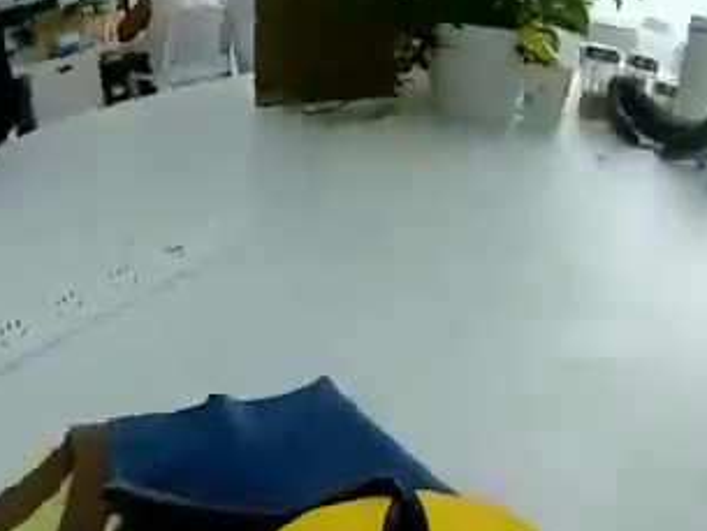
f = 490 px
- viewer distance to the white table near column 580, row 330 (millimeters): 242
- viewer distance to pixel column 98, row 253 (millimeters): 321
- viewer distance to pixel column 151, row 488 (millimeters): 158
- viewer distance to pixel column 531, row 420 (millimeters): 191
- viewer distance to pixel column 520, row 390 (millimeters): 207
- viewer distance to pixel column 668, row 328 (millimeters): 238
